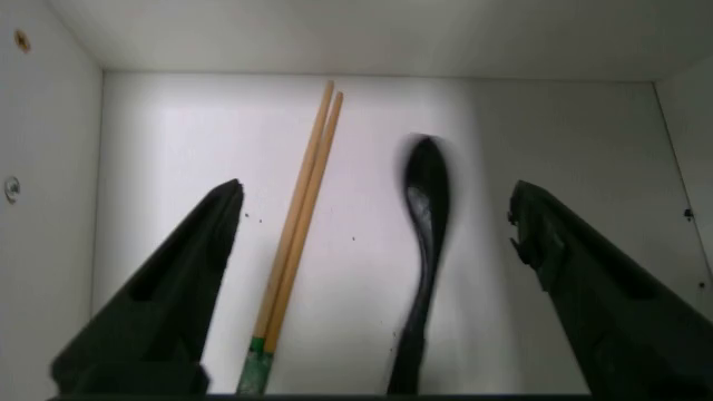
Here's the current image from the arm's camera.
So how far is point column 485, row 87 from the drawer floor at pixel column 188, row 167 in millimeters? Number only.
207
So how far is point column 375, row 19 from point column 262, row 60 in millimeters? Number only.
73
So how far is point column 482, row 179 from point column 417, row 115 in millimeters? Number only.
62
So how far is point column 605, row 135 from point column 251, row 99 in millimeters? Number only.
257
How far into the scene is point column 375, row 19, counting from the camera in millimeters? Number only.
205
